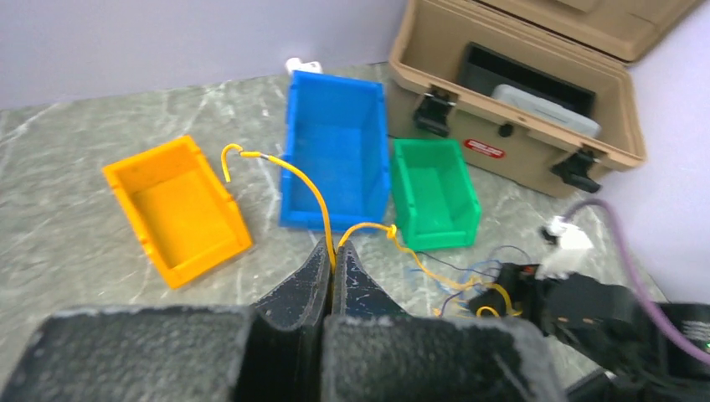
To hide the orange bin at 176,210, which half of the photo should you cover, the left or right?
left
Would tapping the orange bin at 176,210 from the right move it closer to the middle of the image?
no
